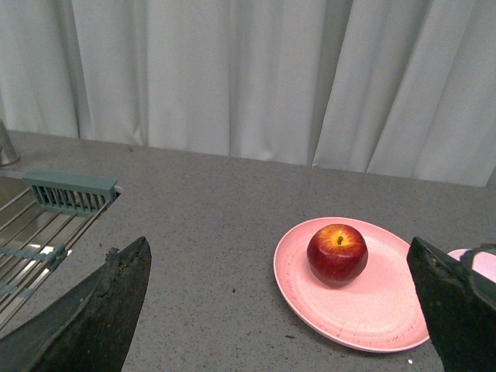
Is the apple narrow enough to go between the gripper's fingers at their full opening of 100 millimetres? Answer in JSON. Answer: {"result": true}
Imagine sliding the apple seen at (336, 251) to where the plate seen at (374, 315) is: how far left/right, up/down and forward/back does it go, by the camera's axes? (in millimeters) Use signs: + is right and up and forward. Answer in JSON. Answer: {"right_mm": 50, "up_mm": -84, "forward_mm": 0}
